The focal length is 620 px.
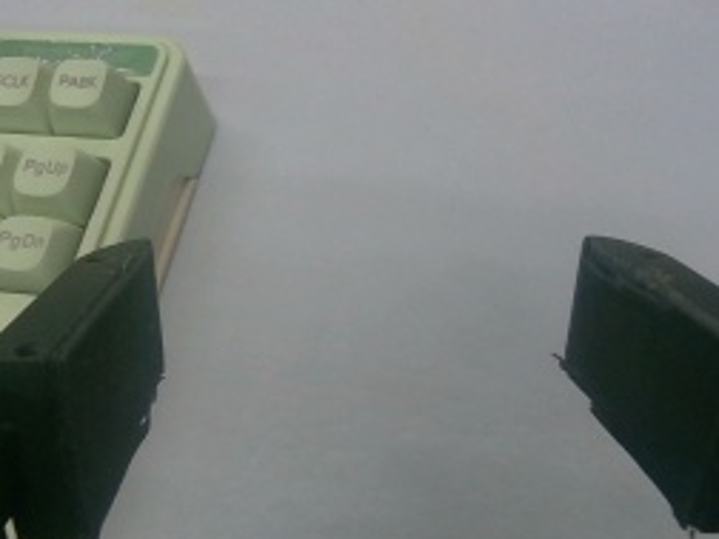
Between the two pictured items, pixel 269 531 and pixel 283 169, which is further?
pixel 283 169

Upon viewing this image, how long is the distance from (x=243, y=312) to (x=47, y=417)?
100mm

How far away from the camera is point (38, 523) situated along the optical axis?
0.227 ft

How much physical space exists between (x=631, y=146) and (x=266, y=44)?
0.128m

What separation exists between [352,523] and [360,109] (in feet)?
0.421

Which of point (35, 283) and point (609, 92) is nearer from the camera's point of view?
point (35, 283)

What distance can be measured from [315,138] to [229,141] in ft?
0.091

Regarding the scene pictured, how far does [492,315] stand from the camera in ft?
0.533

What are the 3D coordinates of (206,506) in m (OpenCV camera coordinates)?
(-0.035, 0.054, 0.139)

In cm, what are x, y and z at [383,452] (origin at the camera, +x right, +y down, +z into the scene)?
(0.6, 4.3, 14.5)

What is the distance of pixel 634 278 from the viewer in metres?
0.088

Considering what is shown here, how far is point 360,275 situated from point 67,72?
0.093 metres

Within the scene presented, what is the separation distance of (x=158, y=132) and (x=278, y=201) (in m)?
0.041

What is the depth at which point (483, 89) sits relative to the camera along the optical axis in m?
0.208

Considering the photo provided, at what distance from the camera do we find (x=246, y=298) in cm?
16.8

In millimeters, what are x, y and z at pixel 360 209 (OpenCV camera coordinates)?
(0, -18, 183)

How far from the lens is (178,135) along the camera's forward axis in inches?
6.86

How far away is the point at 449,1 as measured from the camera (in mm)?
235

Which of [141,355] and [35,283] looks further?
[35,283]

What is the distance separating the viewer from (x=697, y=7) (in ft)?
0.751

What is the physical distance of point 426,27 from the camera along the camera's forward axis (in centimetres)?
22.7

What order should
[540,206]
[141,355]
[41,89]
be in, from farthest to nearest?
[540,206], [41,89], [141,355]

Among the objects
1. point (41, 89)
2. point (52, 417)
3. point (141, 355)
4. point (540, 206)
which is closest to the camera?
point (52, 417)
